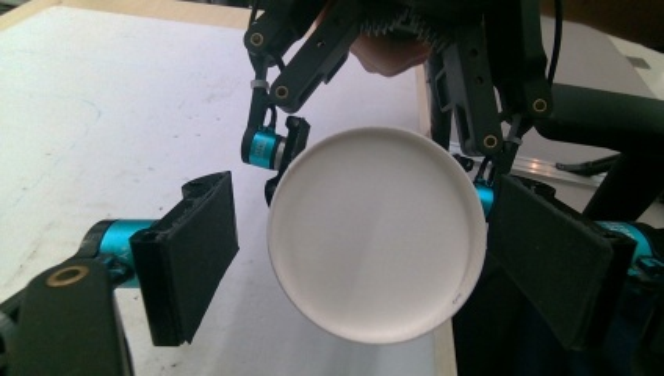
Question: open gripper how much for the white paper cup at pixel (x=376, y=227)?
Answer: Approximately 5.2cm.

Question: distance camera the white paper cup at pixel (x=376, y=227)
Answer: Approximately 8.3cm.

